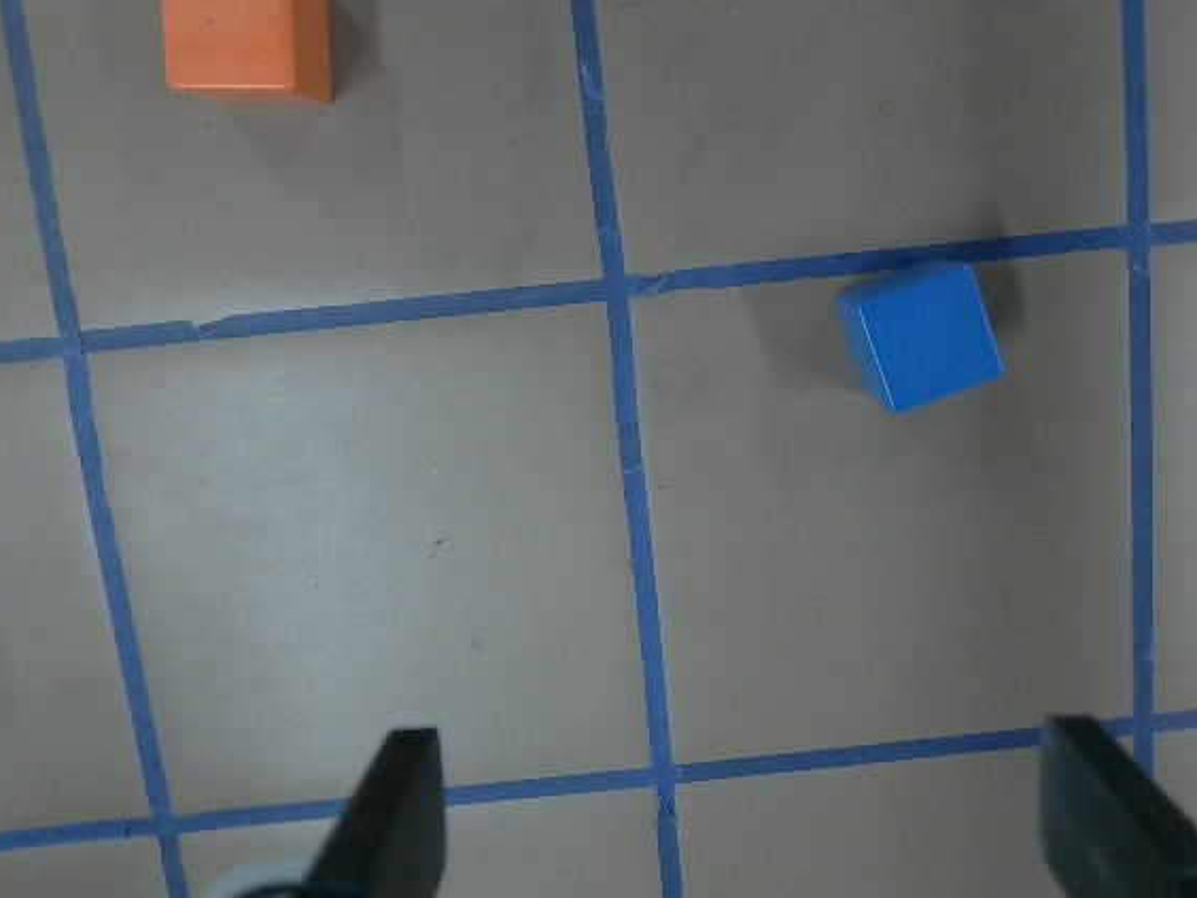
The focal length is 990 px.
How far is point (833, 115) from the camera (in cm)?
43.2
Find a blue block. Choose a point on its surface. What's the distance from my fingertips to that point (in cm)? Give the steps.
Where the fingertips would meet: pixel (734, 744), depth ≈ 16.0 cm
Blue block: pixel (920, 334), depth ≈ 39.8 cm
Ahead = object depth − fingertip depth = 39.8 − 16.0 = 23.8 cm
Right of the fingertips ≈ 9.2 cm
Down from the fingertips ≈ -8.0 cm
Total distance = √(ahead² + right² + down²) = √(23.8² + 9.2² + (-8.0)²) = 26.7 cm
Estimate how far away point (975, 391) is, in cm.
45.4
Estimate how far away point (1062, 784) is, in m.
0.14
